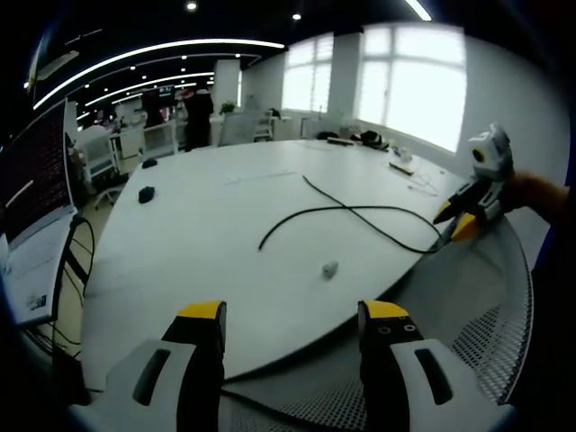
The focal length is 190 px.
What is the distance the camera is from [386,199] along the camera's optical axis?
63.1 centimetres

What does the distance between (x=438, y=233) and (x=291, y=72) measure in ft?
13.65

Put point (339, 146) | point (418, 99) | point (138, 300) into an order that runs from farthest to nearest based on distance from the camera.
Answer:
point (418, 99) → point (339, 146) → point (138, 300)

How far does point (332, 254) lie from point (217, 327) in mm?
331

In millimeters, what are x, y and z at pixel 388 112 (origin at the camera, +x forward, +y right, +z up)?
(2028, 1291, 1393)

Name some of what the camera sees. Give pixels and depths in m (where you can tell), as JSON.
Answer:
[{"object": "white table", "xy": [208, 225], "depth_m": 0.433}, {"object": "cable gland", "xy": [330, 267]}]

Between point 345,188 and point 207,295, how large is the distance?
1.860ft

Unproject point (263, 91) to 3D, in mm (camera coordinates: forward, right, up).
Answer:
(4086, -732, 3235)

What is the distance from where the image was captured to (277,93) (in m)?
3.71

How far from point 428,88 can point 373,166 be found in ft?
5.78

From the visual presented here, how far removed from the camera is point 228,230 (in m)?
0.42

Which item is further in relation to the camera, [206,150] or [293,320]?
[206,150]

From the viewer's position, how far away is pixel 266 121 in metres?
3.01

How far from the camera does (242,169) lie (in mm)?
758

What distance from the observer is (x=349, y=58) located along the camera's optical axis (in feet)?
6.78

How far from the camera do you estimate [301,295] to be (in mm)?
296

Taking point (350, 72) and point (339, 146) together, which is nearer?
point (339, 146)

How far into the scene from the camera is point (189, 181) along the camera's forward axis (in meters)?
0.64
